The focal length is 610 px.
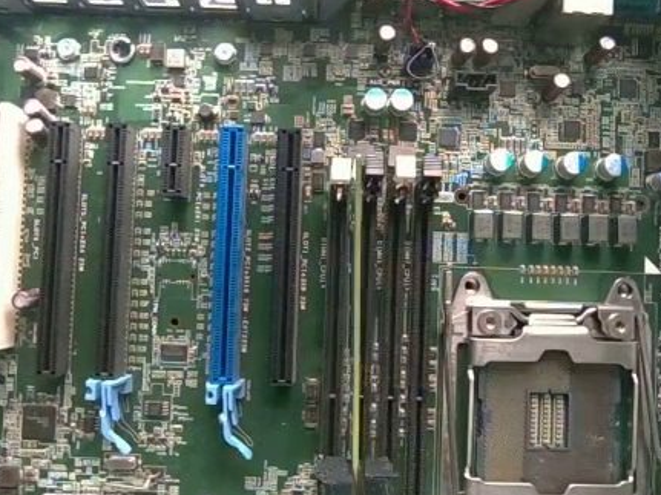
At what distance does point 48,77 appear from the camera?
0.222 m

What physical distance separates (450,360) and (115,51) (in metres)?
0.166

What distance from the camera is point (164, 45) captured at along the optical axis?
0.223m

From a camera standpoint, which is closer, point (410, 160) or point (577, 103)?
point (410, 160)

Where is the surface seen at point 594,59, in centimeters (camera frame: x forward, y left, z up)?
(22.0, -9.7, 6.9)

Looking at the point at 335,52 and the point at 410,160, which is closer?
the point at 410,160

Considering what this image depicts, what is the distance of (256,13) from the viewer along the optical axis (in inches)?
8.64

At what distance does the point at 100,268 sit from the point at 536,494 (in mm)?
174

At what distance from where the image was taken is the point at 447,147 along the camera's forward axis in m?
0.223

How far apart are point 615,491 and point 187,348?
16.0cm

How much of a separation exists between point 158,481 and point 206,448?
21 mm

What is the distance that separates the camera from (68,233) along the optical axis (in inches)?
8.43

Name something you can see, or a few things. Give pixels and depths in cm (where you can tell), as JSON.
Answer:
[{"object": "ram", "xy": [358, 333]}, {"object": "motherboard", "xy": [298, 55], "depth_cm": 22.4}, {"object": "open processor socket", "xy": [555, 414], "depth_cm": 21.7}]

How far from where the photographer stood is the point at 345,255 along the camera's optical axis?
21.8cm

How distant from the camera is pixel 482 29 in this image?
0.735ft

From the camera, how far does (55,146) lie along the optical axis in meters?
0.211

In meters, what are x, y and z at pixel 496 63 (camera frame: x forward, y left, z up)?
(0.224, -0.062, 0.068)
